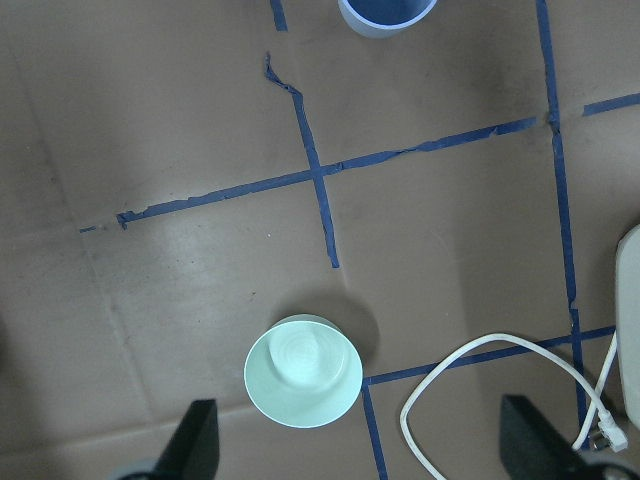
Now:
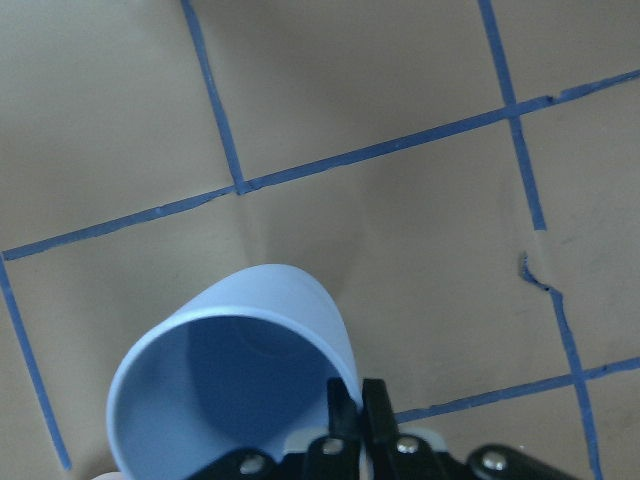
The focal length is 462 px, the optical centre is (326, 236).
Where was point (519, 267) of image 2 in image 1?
[263, 67]
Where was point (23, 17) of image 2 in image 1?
out of view
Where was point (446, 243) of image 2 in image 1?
[196, 40]
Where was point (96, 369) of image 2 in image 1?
out of view
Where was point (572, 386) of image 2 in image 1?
[311, 181]
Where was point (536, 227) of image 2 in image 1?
[278, 26]
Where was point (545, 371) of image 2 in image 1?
[288, 166]
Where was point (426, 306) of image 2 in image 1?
[180, 102]
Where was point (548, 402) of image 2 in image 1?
[291, 194]
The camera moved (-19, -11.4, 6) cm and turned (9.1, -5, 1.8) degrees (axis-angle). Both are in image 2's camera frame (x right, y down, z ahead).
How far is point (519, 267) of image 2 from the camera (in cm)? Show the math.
In image 1: (263, 67)
Lens distortion: small
With the camera's turn undone = (263, 67) rotated by (-9.1, 5, -1.8) degrees = (302, 149)
Parallax in x = 302 - 519 = -217 px
Pixels from centre = 302 - 326 = -24 px
Depth = (focal length · move right - pixels from centre · move ahead) / parallax = (462 · (-19) - (-24) · 6) / (-217) = (-8778 - (-144)) / (-217) = -8634 / (-217) = 39.8 cm
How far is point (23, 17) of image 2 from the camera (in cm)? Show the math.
In image 1: out of view, so can't triangulate
Depth ≈ 41.0 cm
